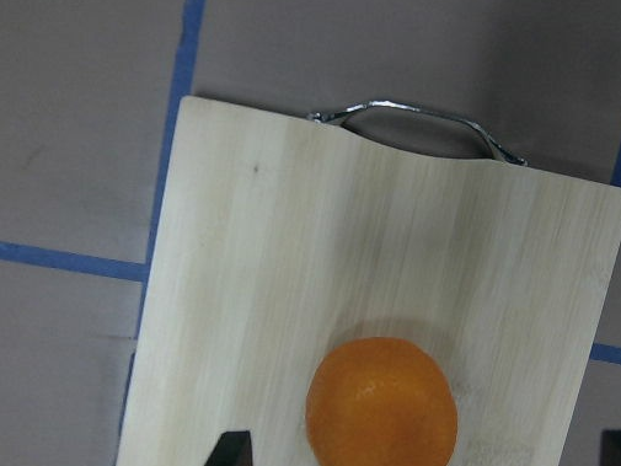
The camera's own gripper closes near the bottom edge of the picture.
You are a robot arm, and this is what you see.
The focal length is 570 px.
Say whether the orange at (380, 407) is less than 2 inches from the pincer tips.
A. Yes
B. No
B. No
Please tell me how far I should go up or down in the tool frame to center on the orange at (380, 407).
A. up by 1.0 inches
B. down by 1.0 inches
B. down by 1.0 inches
